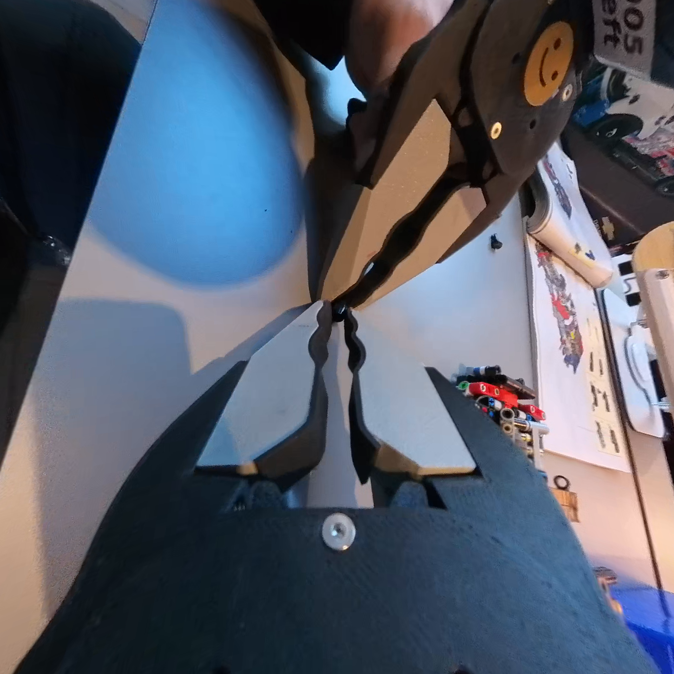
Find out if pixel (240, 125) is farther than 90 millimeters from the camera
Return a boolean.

True

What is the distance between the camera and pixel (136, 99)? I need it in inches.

5.3 inches.

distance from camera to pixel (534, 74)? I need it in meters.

0.119 meters.

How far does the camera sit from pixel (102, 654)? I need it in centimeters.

3.7 centimeters.

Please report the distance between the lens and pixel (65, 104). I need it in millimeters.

208 millimeters.

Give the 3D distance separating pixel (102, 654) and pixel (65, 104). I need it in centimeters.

32.1 centimeters.

